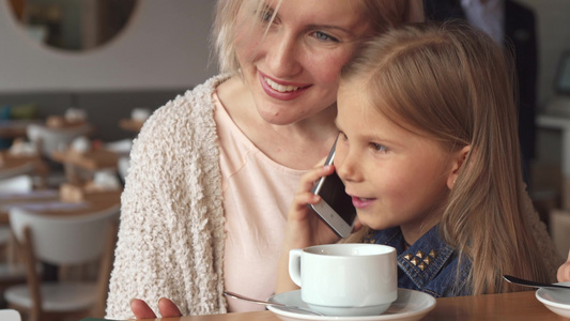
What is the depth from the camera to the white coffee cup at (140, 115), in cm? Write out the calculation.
Edges: (130, 114), (150, 114)
True size across the line of sight ≈ 12.5 cm
Size in the image = 150 − 130 = 20 px
Focal length ≈ 1200 px
Distance = focal length × true size / size in the image = 1200 × 12.5 / 20 = 750.0 cm
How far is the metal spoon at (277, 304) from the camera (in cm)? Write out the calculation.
Edges: (223, 293), (320, 314)
True size across the line of sight ≈ 9.5 cm
Size in the image = √((320 − 223)² + (314 − 293)²) = 99 px
Distance = focal length × true size / size in the image = 1200 × 9.5 / 99 = 115.2 cm
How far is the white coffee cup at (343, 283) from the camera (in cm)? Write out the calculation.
Edges: (289, 275), (397, 275)
True size across the line of sight ≈ 10.1 cm
Size in the image = 397 − 289 = 108 px
Distance = focal length × true size / size in the image = 1200 × 10.1 / 108 = 112.2 cm
